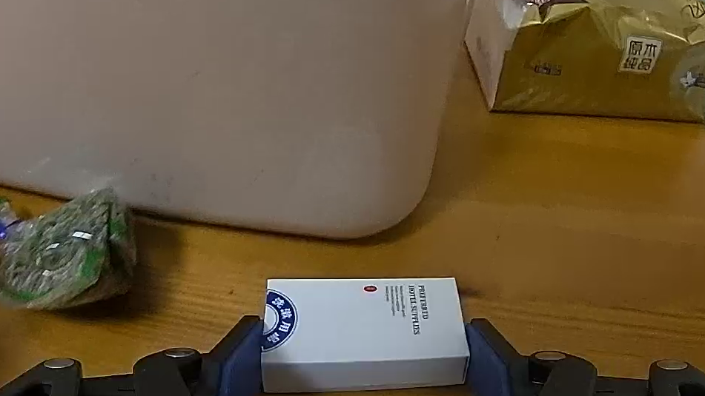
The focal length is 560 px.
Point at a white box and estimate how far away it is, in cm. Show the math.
Position in the image: (365, 331)
Endpoints: (364, 279), (364, 390)
Size in pixels = 390 - 279 = 111 px
True size ≈ 3.0 cm
Depth = focal length × true size / size in pixels = 560 × 3.0 / 111 = 15.1 cm
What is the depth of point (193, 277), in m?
0.186
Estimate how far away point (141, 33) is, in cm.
13.3
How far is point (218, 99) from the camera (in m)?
0.148
